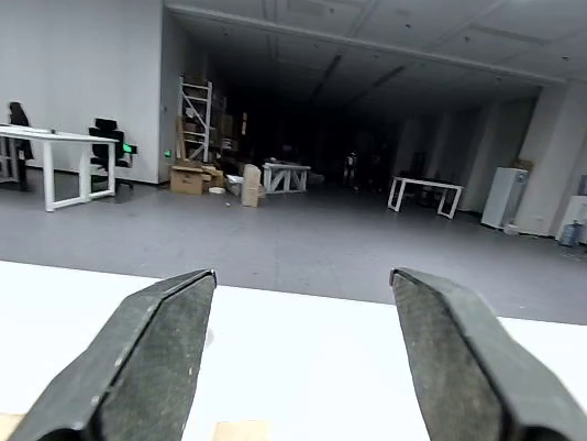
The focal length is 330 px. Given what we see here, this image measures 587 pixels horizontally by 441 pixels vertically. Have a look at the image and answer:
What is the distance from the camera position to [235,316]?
0.38 metres

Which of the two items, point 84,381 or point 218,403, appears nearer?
point 84,381

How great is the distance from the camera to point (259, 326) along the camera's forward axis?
14.46 inches

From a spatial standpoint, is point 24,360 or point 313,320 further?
point 313,320

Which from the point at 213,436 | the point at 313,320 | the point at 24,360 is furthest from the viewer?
the point at 313,320

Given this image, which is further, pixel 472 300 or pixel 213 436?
pixel 213 436

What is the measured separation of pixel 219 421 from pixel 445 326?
0.22 m

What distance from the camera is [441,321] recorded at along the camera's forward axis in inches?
2.63

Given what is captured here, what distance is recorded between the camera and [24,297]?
367 millimetres

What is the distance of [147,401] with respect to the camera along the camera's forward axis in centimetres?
6.1

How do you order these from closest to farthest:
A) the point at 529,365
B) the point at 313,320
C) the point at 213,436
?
the point at 529,365
the point at 213,436
the point at 313,320

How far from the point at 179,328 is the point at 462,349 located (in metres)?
0.06

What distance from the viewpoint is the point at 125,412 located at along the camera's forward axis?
55mm

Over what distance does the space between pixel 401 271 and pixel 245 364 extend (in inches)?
9.84

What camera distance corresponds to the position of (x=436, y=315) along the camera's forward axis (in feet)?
0.23

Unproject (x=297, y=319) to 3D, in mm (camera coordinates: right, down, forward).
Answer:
(5, 120, 394)

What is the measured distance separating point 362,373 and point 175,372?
27.4 centimetres

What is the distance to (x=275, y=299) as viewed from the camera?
0.44 meters

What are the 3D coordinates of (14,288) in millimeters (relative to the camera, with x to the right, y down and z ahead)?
(-315, 78, 383)

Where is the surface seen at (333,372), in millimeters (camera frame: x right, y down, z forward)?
(38, 144, 302)

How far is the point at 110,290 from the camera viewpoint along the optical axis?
40.6 centimetres

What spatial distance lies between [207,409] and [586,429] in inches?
9.92

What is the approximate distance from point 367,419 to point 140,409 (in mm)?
243
